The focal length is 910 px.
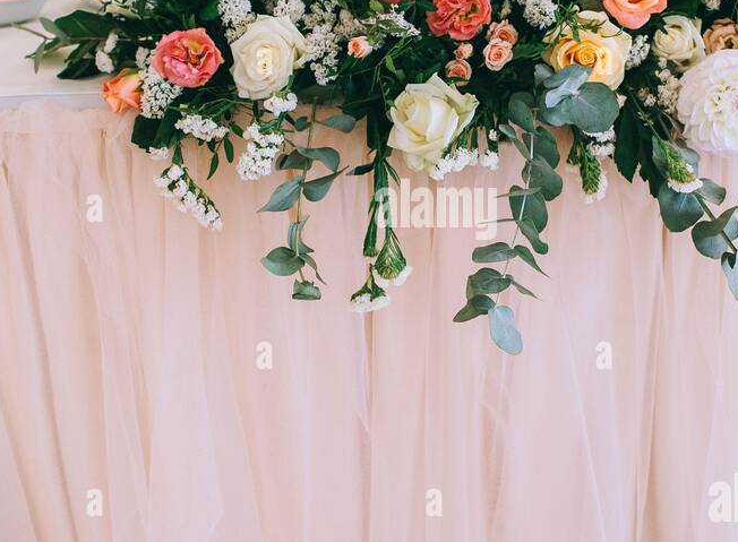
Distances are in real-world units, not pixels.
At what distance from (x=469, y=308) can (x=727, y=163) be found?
1.02 feet

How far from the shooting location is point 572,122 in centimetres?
76

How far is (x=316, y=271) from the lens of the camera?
84cm

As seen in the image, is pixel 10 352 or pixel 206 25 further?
pixel 10 352

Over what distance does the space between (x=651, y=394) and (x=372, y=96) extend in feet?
1.58

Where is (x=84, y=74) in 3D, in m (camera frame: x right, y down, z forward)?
(-0.29, -0.20, 0.95)

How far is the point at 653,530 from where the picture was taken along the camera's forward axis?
1.12 m

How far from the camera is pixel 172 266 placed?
3.10 ft

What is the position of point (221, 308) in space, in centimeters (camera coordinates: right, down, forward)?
(-15, 4, 98)

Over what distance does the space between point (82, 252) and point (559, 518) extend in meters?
0.61

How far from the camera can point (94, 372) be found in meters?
1.03

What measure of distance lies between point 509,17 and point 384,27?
0.13 m

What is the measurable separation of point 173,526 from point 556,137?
596 millimetres

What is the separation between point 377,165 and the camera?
0.82m

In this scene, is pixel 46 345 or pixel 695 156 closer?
pixel 695 156

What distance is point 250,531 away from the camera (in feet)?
3.50

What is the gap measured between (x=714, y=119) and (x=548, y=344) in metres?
0.31

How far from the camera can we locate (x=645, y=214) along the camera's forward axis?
0.93 meters

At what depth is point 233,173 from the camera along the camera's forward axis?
36.0 inches

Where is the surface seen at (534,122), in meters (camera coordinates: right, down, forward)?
(0.14, -0.13, 0.78)
